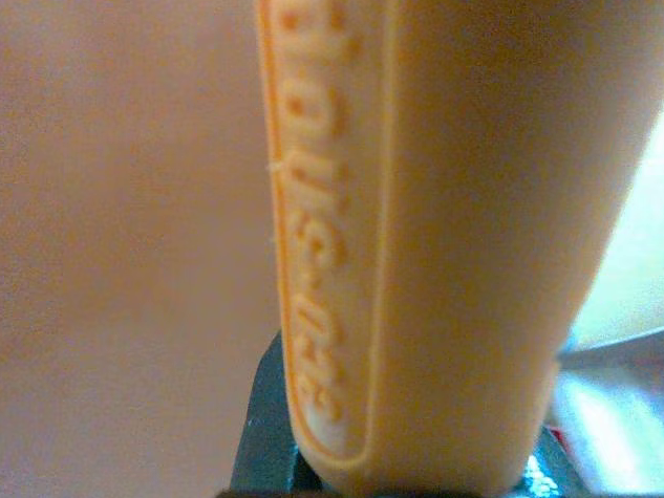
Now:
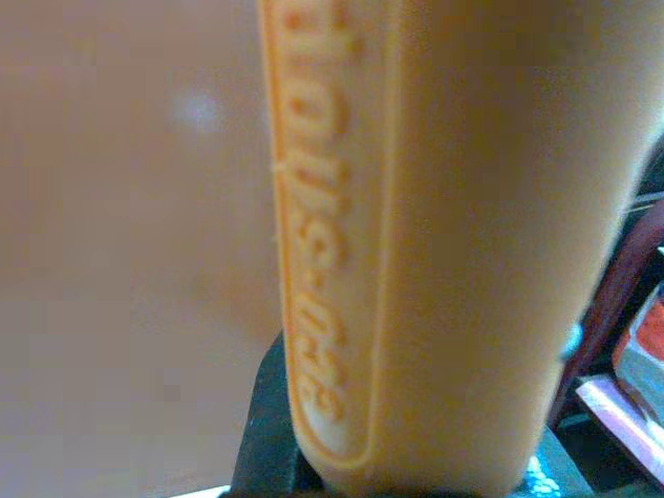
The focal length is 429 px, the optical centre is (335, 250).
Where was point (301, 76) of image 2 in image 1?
moved
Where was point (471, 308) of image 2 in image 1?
moved
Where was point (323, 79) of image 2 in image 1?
moved
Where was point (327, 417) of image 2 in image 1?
moved
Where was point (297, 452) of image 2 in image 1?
moved
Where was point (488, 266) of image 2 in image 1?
moved
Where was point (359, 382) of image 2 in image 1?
moved
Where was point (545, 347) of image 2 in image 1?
on the gripper
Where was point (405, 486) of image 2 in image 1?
on the gripper
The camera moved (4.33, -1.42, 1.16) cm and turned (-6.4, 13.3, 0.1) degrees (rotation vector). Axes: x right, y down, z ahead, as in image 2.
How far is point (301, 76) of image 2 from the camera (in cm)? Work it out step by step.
Match in image 1: it moved, so can't triangulate
Depth by eye ≈ 4.9 cm
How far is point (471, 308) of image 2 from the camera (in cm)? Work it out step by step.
Match in image 1: it moved, so can't triangulate
Depth by eye ≈ 4.9 cm
